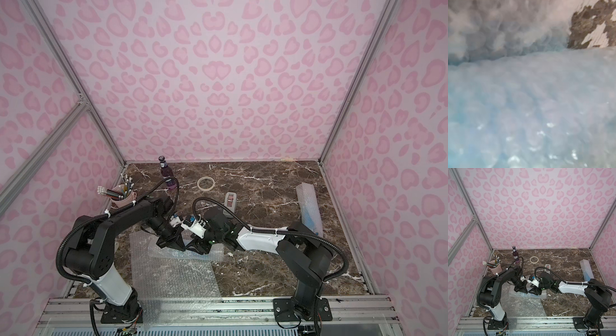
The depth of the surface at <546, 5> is 11.0 cm.
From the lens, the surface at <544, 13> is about 11.2 cm away.
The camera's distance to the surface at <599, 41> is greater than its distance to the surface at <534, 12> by 6.1 cm.
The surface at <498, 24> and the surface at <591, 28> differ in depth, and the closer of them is the surface at <498, 24>.
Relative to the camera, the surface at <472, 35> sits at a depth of 9.2 cm.
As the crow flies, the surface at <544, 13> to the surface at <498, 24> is 2.7 cm.
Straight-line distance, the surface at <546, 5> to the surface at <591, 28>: 5.0 cm.
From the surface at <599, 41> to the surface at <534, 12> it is 7.7 cm.
